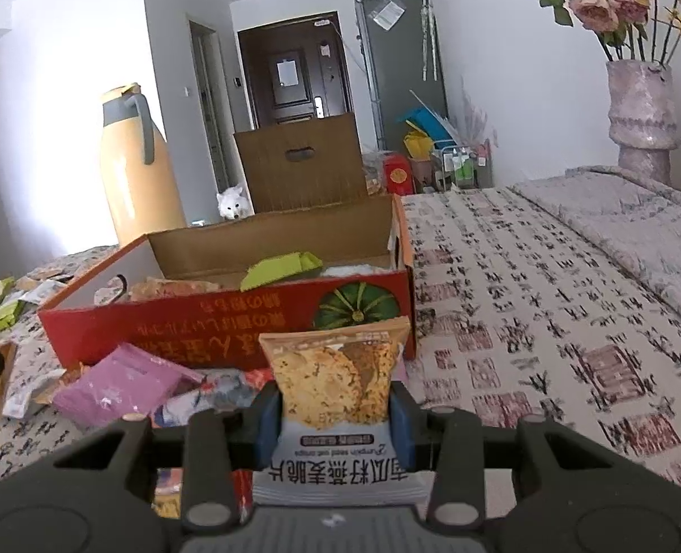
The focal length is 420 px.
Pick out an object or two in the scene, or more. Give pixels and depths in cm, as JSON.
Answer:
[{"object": "brown carton", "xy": [302, 163], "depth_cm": 129.2}, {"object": "matching oat crisp packet", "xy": [333, 372], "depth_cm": 11.8}, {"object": "white dog", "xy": [232, 205], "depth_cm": 283.7}, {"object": "flower vase", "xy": [641, 115], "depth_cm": 50.8}, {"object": "box", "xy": [198, 318], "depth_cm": 28.5}]

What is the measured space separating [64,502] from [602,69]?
115.4cm

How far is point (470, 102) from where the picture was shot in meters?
2.182

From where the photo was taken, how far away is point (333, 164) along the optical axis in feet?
4.294

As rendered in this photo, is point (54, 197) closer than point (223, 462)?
No

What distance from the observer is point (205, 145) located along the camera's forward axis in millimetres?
3404

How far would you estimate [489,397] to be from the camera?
0.237 meters

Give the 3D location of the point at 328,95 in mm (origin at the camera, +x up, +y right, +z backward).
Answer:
(2095, -133, -4562)

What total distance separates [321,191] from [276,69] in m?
3.866

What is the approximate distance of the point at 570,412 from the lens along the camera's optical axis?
20.8cm

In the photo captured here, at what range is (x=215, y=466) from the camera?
6.7 cm

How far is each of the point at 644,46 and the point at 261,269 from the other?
682mm

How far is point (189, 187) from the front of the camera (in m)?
3.012

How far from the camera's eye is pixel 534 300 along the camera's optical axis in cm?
33.5

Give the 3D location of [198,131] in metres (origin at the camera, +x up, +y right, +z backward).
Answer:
(1.219, -1.181, -3.244)

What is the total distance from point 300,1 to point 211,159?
7.580ft

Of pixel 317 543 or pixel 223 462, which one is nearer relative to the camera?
pixel 317 543

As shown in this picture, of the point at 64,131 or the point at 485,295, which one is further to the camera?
the point at 64,131
